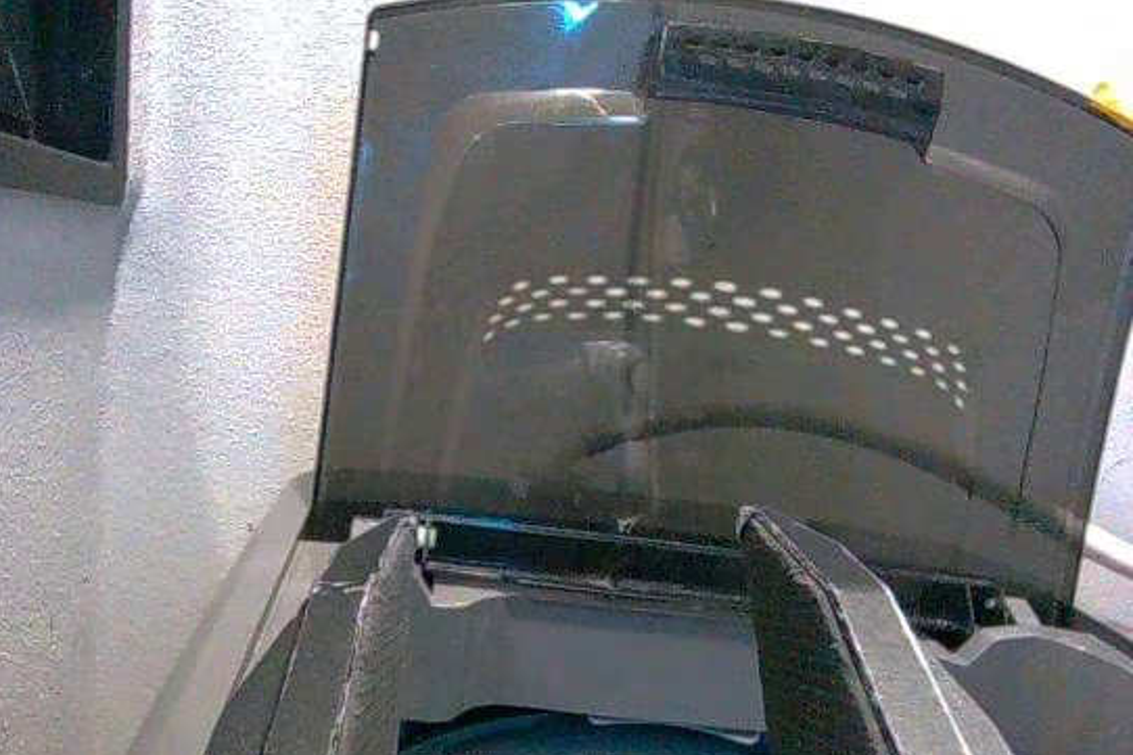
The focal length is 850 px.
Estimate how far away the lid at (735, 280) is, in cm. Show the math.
True span ~ 27.7 cm
Endpoints: (705, 541), (768, 3)
Apparent span = sqrt((768 - 705)**2 + (541 - 3)**2) = 542 px
Distance = focal length * true span / apparent span = 850 * 27.7 / 542 = 43.4 cm
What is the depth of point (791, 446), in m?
0.47
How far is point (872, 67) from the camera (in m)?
0.42
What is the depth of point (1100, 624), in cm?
46.3
